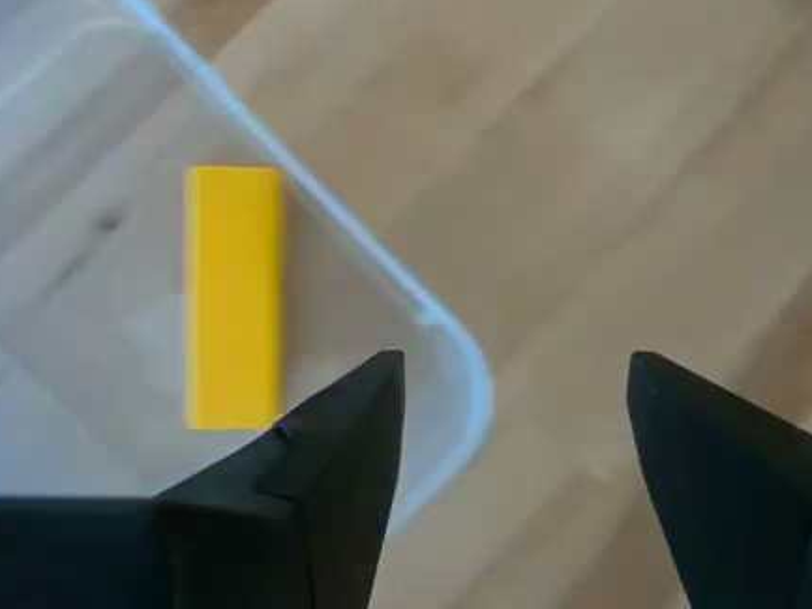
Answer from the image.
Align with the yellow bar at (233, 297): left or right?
left
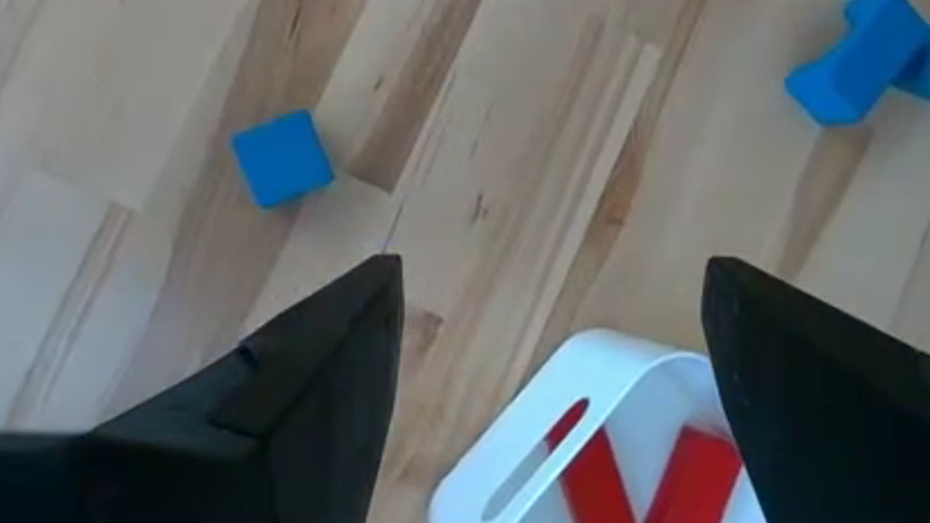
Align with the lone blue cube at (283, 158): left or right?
left
